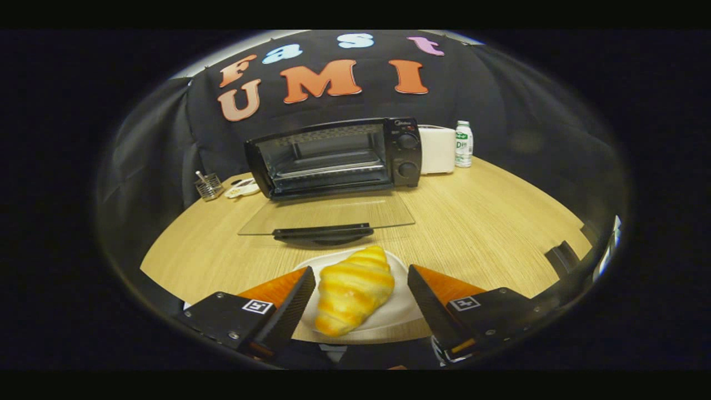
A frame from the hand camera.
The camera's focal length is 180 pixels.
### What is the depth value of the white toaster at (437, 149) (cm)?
41.8

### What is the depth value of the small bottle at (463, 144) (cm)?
46.6

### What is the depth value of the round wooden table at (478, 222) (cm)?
26.5

